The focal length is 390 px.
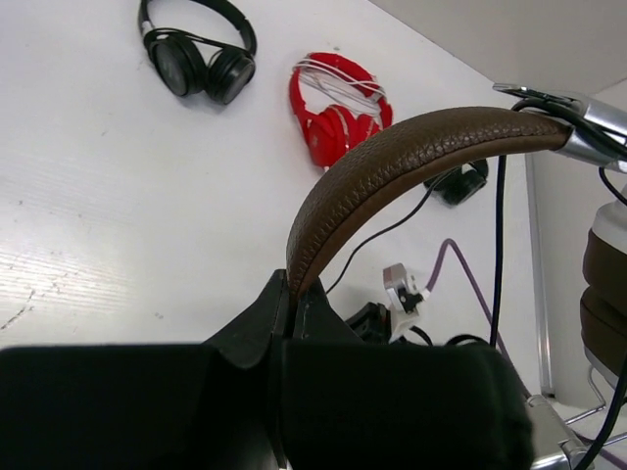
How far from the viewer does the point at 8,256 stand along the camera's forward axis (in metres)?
0.359

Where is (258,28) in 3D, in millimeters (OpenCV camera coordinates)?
(-81, -308, 562)

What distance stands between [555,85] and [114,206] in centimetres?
94.0

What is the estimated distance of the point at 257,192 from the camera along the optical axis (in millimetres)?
506

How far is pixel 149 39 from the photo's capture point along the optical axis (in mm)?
438

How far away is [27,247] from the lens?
1.207 ft

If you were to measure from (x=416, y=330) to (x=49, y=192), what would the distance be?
20.02 inches

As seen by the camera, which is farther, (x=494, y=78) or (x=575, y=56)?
(x=494, y=78)

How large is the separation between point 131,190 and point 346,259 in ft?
0.963

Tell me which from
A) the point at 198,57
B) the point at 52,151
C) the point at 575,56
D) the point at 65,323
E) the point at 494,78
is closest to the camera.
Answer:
the point at 65,323

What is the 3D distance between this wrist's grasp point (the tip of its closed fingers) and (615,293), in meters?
0.126

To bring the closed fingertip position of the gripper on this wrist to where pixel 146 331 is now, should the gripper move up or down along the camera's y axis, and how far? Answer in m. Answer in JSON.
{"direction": "down", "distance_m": 0.082}

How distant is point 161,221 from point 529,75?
2.753 ft

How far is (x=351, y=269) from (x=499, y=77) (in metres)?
0.624

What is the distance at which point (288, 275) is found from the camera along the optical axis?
0.119 m

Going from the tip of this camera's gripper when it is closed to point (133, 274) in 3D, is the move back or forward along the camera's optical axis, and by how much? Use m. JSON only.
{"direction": "forward", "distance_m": 0.261}

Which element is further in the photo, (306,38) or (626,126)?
(306,38)

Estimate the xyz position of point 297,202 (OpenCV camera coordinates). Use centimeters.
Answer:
(-2.2, -5.0, 53.4)

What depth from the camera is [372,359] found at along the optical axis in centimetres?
3.3

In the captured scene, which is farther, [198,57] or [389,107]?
[389,107]

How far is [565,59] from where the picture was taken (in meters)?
0.785

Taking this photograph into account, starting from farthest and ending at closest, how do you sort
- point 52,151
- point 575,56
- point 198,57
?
point 575,56, point 198,57, point 52,151

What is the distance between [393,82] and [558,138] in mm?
644

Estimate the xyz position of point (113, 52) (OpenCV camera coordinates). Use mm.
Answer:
(-235, -219, 447)

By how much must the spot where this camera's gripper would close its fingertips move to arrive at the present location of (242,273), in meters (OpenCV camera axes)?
(-0.081, 0.026, 0.323)

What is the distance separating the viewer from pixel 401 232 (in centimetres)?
62.3

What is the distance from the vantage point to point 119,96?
441mm
